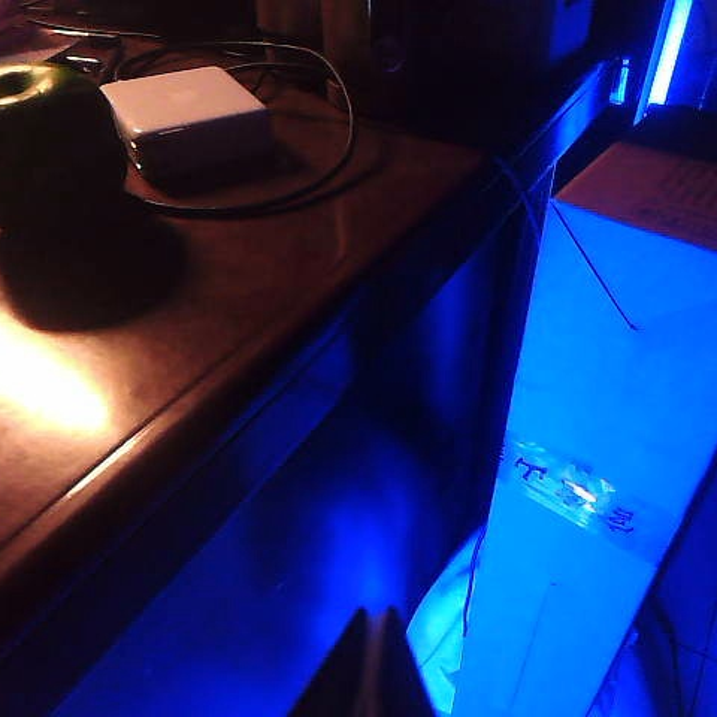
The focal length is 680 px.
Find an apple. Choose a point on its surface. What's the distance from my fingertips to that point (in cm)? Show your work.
Where the fingertips would meet: at (375, 620), depth ≈ 9.6 cm
Apple: at (39, 160), depth ≈ 29.7 cm
Forward = object depth − fingertip depth = 29.7 − 9.6 = 20.1 cm
Right of the fingertips ≈ -16.5 cm
Down from the fingertips ≈ -12.2 cm
Total distance = √(forward² + right² + down²) = √(20.1² + (-16.5)² + (-12.2)²) = 28.7 cm
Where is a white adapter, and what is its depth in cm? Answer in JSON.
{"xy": [188, 120], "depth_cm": 38.0}
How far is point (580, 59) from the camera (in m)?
0.592
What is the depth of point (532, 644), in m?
0.539
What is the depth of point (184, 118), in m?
0.381
